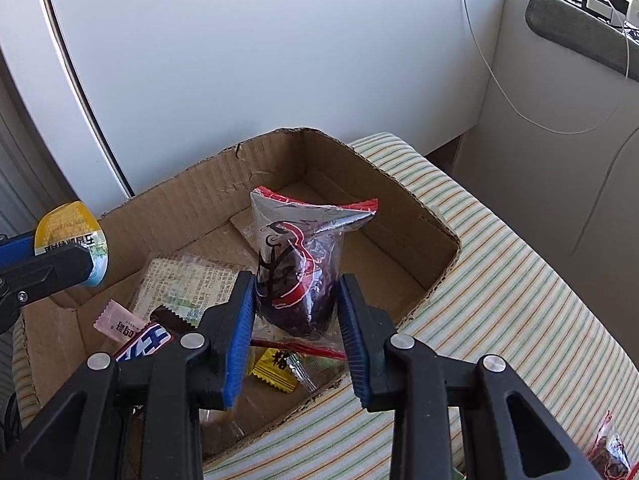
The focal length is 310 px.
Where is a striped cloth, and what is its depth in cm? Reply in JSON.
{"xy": [343, 463], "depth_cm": 13.2}
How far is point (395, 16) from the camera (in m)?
0.28
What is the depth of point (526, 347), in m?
0.16
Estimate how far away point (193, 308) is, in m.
0.16
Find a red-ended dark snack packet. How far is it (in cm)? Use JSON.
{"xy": [297, 236], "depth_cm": 10.7}
